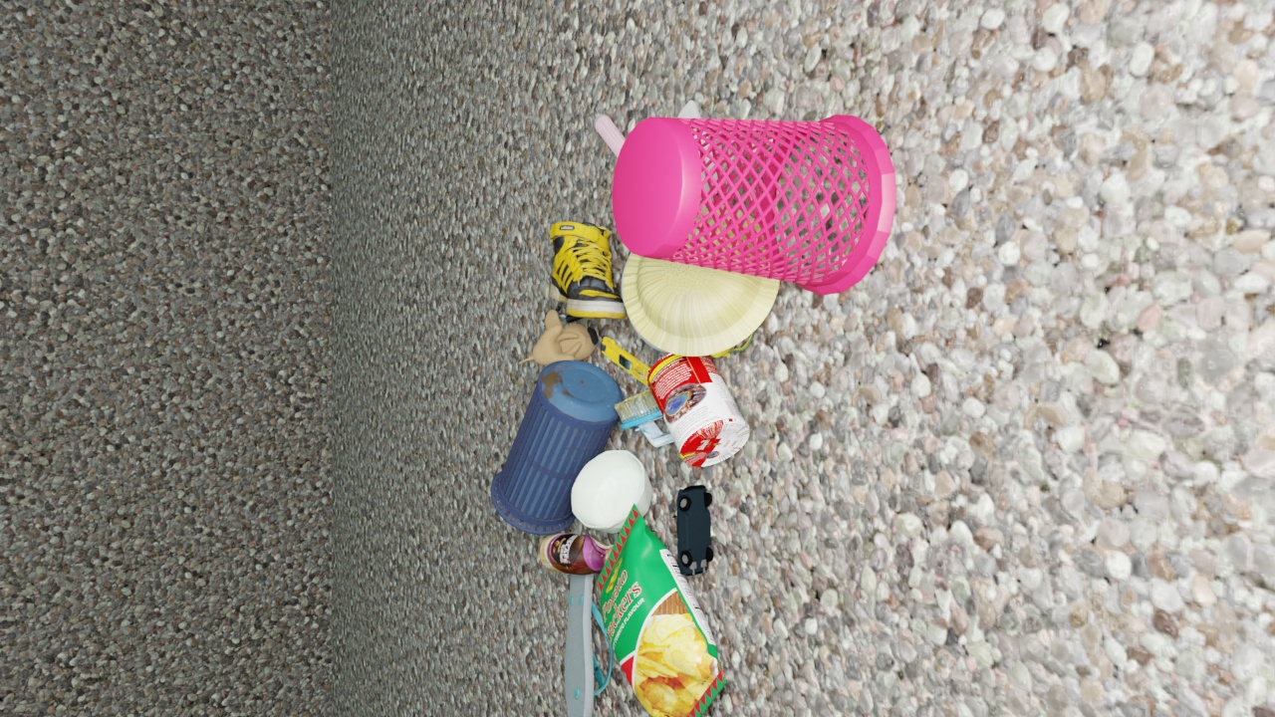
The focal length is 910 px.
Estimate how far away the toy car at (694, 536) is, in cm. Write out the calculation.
Edges: (693, 486), (695, 574)
Actual span parallel to the image plane: about 11.0 cm
Span in pixels = sqrt((695 - 693)^2 + (574 - 486)^2) = 88 px
Distance = focal length * actual span / span in pixels = 910 * 11.0 / 88 = 113.8 cm
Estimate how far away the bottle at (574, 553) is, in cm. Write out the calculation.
Edges: (538, 549), (606, 557)
Actual span parallel to the image plane: about 10.0 cm
Span in pixels = sqrt((606 - 538)^2 + (557 - 549)^2) = 68 px
Distance = focal length * actual span / span in pixels = 910 * 10.0 / 68 = 133.8 cm
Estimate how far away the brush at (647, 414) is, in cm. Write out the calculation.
Edges: (634, 394), (660, 447)
Actual span parallel to the image plane: about 7.8 cm
Span in pixels = sqrt((660 - 634)^2 + (447 - 394)^2) = 59 px
Distance = focal length * actual span / span in pixels = 910 * 7.8 / 59 = 120.3 cm
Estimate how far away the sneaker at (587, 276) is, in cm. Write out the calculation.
Edges: (587, 223), (587, 317)
Actual span parallel to the image plane: about 13.5 cm
Span in pixels = 317 - 223 = 94 px
Distance = focal length * actual span / span in pixels = 910 * 13.5 / 94 = 130.7 cm
